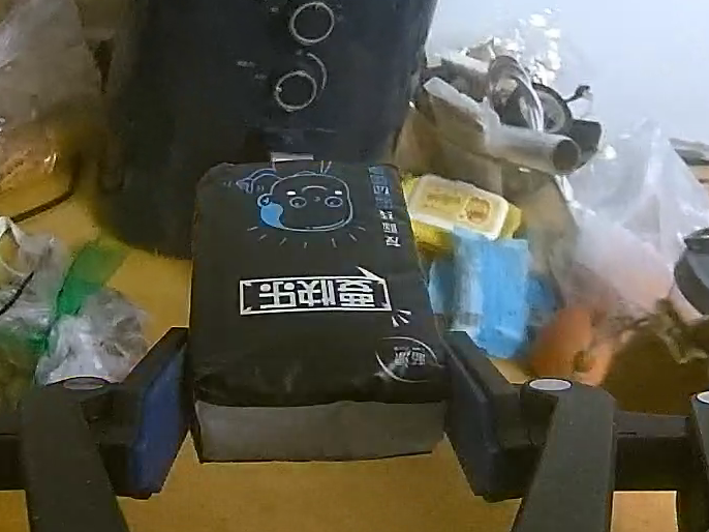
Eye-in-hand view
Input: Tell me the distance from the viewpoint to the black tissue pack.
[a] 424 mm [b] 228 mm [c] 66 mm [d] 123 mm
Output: d
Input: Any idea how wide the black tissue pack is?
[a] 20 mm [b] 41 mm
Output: b
